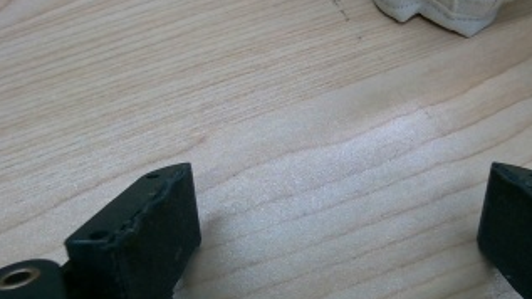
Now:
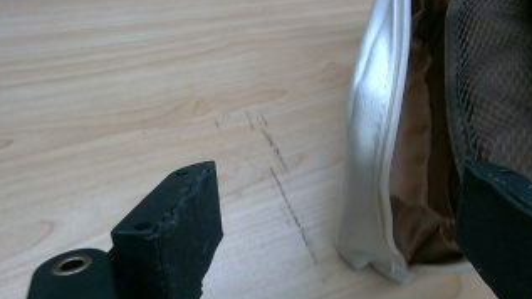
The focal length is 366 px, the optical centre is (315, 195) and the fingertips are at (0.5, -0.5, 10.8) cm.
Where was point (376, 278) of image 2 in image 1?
[431, 31]
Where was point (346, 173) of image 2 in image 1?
out of view
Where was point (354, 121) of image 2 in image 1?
out of view
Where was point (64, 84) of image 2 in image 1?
out of view
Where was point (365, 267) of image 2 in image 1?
[413, 19]
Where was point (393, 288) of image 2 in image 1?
[455, 42]
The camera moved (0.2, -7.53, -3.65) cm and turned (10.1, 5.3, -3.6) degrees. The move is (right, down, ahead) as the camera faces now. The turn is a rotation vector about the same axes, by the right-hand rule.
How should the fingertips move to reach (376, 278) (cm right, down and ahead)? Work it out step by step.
Match in image 1: (431, 31)
Lens distortion: small
With the camera's turn undone = (431, 31) rotated by (-10.1, -5.3, 3.6) degrees = (396, 112)
Disparity in y = 112 - 278 = -166 px
Pixels from centre = 112 - 195 = -83 px
Depth = (focal length * move down - pixels from centre * move ahead) / disparity = (366 * (-7.53) - (-83) * (-3.65)) / (-166) = (-2755.98 - 302.95) / (-166) = -3058.93 / (-166) = 18.4 cm
Right of the camera = (x - centre x) * depth / focal length = (376 - 315) * 18.4 / 366 = 3.1 cm
Down from the camera = (y - centre y) * depth / focal length = (278 - 195) * 18.4 / 366 = 4.2 cm
Offset = (right, down, depth) - fingertips = (3.1, 4.2, 18.4) - (0.5, -0.5, 10.8) = (2.6, 4.7, 7.6) cm
Would closing now pinch that exact spot? no
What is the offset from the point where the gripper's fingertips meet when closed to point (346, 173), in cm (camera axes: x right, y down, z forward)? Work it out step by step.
Match in image 1: out of view, so can't triangulate
Depth ~ 13.4 cm
Right of the camera = (x - centre x) * depth / focal length = (346 - 315) * 13.4 / 366 = 1.1 cm
Down from the camera = (y - centre y) * depth / focal length = (173 - 195) * 13.4 / 366 = -0.8 cm
Offset = (right, down, depth) - fingertips = (1.1, -0.8, 13.4) - (0.5, -0.5, 10.8) = (0.6, -0.3, 2.6) cm
Would closing now pinch that exact spot? no
